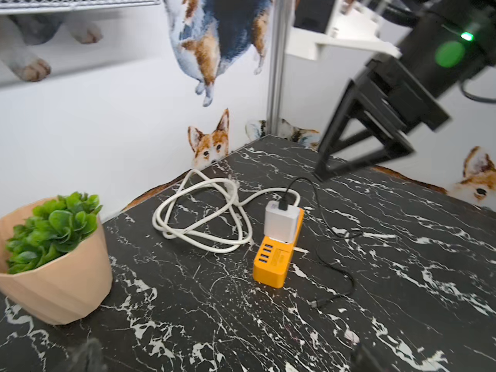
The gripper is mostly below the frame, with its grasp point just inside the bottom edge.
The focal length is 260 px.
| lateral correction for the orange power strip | Right: 0.074 m. |
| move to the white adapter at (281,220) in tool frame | Right: 0.086 m, down: 0.106 m, forward: 0.291 m. |
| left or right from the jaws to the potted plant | Left. |
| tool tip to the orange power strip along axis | 0.267 m. |
